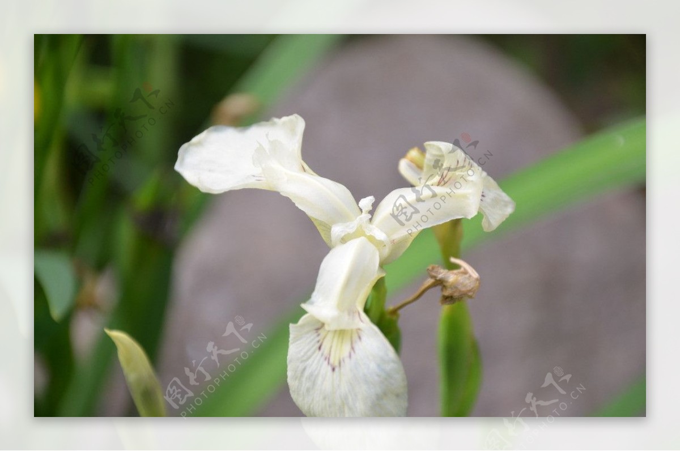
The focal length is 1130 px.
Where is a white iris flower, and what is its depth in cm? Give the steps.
Pixel: (354, 256)
Endpoints: (300, 118), (398, 414)
Span in the image = √((398 − 300)² + (414 − 118)²) = 312 px
Actual span ≈ 8.4 cm
Distance = focal length × actual span ÷ span in the image = 1130 × 8.4 ÷ 312 = 30.4 cm
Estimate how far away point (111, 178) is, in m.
0.339
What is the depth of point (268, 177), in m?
0.304
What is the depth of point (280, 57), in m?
0.342
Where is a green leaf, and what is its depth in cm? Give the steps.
Pixel: (534, 203)
Endpoints: (200, 411), (642, 132)
Span in the image = √((642 − 200)² + (411 − 132)²) = 523 px
Actual span ≈ 15.5 cm
Distance = focal length × actual span ÷ span in the image = 1130 × 15.5 ÷ 523 = 33.5 cm
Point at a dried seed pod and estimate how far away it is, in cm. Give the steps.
Pixel: (455, 281)
Endpoints: (428, 273), (479, 288)
Span in the image = √((479 − 428)² + (288 − 273)²) = 53 px
Actual span ≈ 1.4 cm
Distance = focal length × actual span ÷ span in the image = 1130 × 1.4 ÷ 53 = 29.8 cm
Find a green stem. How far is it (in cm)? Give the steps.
Pixel: (457, 339)
Endpoints: (449, 221), (461, 415)
Span in the image = √((461 − 449)² + (415 − 221)²) = 194 px
Actual span ≈ 5.4 cm
Distance = focal length × actual span ÷ span in the image = 1130 × 5.4 ÷ 194 = 31.5 cm
